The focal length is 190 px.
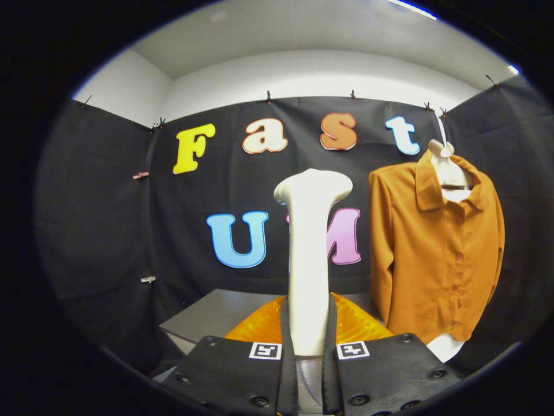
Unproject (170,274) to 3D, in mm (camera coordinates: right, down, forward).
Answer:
(-656, 434, 934)

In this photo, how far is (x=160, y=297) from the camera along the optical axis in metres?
0.880

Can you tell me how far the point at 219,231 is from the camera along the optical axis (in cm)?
92.4

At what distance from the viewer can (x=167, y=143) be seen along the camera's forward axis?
3.211 ft

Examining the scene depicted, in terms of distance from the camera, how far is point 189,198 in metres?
0.943

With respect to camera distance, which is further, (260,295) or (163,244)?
(163,244)

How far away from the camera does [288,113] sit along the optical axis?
918 millimetres

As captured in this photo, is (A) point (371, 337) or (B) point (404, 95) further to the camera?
(B) point (404, 95)

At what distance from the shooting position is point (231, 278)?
3.029 feet

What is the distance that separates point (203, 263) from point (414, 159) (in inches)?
53.21

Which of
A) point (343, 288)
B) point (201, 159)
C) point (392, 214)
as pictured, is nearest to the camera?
point (392, 214)

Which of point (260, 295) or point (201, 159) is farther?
point (201, 159)

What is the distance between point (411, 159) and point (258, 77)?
3.760 ft

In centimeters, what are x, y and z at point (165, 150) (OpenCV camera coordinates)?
(-70.5, -40.5, 97.6)

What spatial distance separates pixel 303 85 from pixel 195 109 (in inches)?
27.80

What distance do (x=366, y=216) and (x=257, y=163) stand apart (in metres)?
0.614

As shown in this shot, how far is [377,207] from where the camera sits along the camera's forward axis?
1.169ft

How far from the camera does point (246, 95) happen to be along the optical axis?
0.969 m

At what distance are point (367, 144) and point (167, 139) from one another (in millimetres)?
1190

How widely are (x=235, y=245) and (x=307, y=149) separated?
655 mm

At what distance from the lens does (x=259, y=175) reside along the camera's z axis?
915 mm

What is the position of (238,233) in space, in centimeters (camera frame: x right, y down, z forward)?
(-19.6, 13.9, 91.7)

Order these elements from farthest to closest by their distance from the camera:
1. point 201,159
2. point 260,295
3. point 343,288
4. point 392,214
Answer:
point 201,159
point 343,288
point 260,295
point 392,214
